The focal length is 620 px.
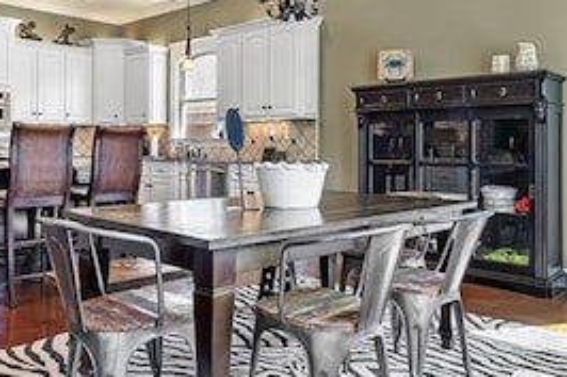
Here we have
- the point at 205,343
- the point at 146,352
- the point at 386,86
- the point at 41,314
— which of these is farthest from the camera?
the point at 386,86

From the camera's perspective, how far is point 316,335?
7.43 ft

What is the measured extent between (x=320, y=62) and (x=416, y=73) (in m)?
1.15

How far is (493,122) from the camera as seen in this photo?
16.1 ft

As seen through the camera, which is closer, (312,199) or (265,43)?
(312,199)

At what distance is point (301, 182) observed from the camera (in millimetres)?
3024

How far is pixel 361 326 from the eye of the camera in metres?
2.33

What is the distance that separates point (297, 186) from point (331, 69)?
3463 mm

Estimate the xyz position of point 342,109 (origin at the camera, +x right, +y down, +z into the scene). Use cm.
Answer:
(58, -82, 618)

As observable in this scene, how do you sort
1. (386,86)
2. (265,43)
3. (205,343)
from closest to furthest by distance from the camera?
(205,343) < (386,86) < (265,43)

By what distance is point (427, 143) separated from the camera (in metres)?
5.22

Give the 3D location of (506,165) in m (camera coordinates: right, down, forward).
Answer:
(1.68, -0.21, 4.83)

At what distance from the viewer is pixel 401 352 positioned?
11.3 ft

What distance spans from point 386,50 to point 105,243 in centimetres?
385

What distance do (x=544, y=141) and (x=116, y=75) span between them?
5.88 m

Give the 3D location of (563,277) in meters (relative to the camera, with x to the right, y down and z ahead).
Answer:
(2.05, 0.62, 4.85)

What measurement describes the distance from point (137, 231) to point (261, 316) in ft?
1.91

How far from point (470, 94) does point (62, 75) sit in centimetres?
542

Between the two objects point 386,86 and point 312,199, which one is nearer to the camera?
point 312,199

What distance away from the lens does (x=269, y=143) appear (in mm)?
6906

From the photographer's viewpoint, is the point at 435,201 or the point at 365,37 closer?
the point at 435,201

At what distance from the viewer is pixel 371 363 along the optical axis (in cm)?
330

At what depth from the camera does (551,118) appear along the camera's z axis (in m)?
4.63
